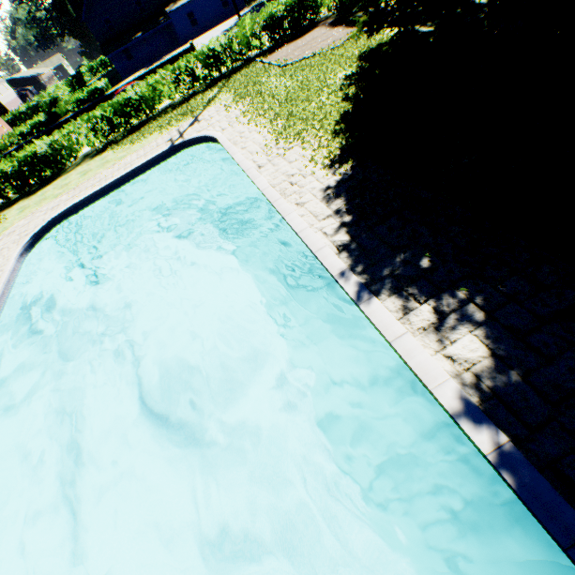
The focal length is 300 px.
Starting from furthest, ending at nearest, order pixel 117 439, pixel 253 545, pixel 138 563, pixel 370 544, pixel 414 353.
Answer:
1. pixel 117 439
2. pixel 138 563
3. pixel 253 545
4. pixel 370 544
5. pixel 414 353

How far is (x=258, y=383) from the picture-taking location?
7515 millimetres

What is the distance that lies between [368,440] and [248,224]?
962cm

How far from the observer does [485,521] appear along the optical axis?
14.6 feet

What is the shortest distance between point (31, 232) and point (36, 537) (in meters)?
12.3

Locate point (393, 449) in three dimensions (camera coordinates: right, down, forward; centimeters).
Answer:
(194, 297, 549)

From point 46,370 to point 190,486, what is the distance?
8.09 meters

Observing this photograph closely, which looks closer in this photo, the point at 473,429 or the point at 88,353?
the point at 473,429

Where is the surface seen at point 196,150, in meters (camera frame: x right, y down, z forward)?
(-4.36, -6.56, 14.38)

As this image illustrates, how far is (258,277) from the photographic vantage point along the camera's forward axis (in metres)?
10.3

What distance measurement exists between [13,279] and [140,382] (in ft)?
24.9

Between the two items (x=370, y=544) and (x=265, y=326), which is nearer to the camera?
(x=370, y=544)

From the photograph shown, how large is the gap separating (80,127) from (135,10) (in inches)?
1485

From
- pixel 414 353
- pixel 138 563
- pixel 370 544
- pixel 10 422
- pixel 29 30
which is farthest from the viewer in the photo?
pixel 29 30

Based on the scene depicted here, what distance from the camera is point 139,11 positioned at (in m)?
41.6

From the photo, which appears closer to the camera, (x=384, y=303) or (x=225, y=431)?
(x=384, y=303)

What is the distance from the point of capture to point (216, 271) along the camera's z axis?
1146cm

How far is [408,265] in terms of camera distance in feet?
16.9

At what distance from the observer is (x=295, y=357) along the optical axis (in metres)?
7.59

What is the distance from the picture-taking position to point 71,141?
1860 cm

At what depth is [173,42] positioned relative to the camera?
44.9 meters

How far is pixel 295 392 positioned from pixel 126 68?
187ft

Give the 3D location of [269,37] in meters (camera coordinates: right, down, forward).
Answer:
(-1.15, -16.29, 19.47)
